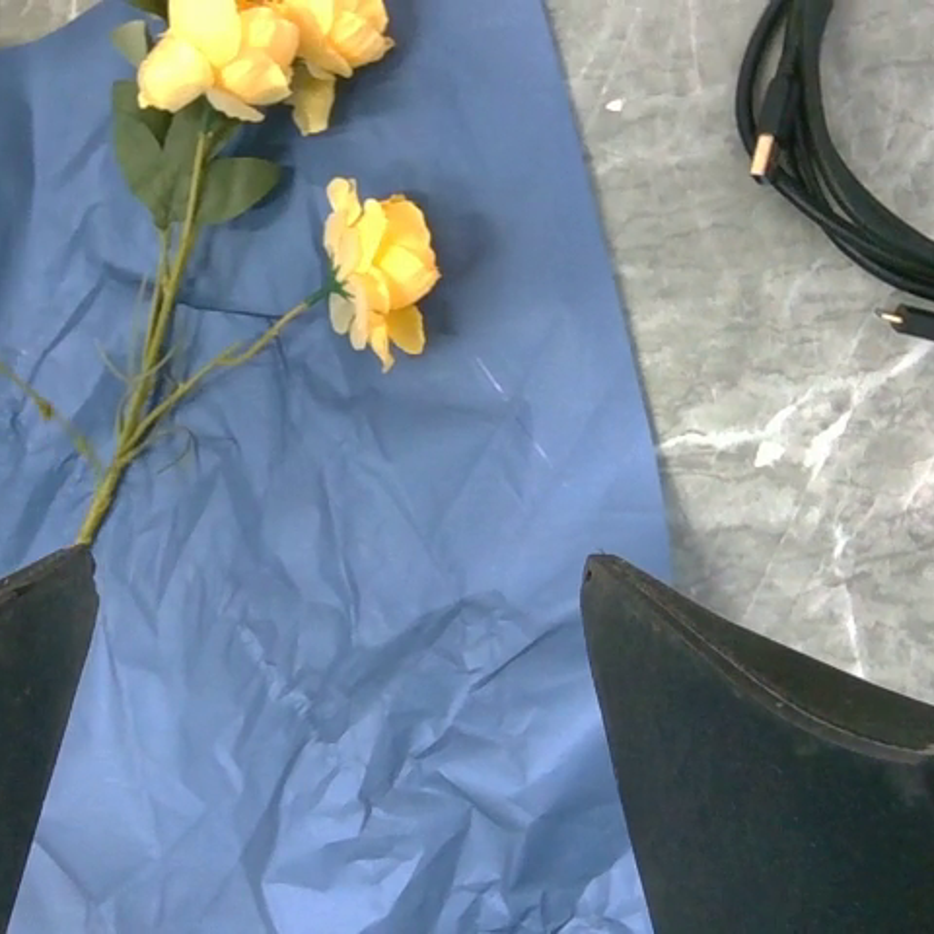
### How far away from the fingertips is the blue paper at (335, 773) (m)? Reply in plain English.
The blue paper at (335, 773) is located 0.227 m from the end effector's fingertips.

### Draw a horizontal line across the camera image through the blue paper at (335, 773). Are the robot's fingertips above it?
Yes.

